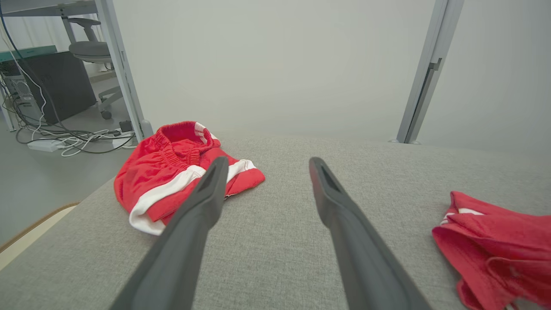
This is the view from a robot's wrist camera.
Checking the spot at column 275, row 90 against the spot at column 213, row 297, the farther from the camera turns out to be the spot at column 275, row 90.
In terms of distance to the camera, between the spot at column 171, row 183 and the spot at column 140, row 226 the larger belongs to the spot at column 171, row 183.
The picture puts the spot at column 236, row 98 at a depth of 74.9 centimetres.
The depth at the spot at column 210, row 288 is 18.3 centimetres.
Measured from the camera, the spot at column 260, row 188 is 29.2 centimetres away.
